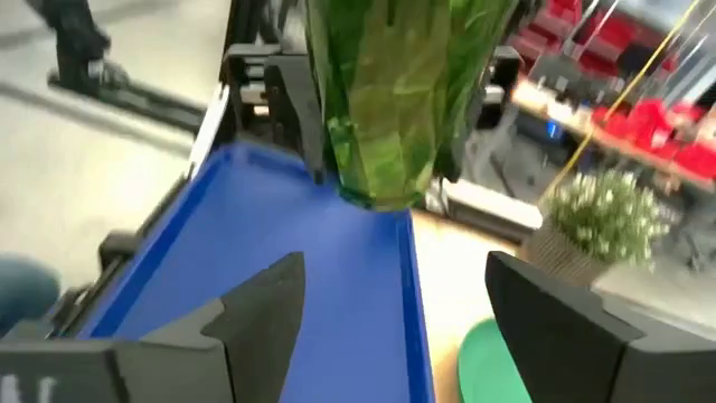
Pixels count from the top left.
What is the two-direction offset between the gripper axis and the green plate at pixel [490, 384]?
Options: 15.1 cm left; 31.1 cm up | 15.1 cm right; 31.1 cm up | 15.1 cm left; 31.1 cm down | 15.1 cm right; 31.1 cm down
15.1 cm right; 31.1 cm down
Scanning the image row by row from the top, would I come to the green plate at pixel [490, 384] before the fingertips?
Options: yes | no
no
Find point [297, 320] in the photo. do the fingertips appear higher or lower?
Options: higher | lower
higher
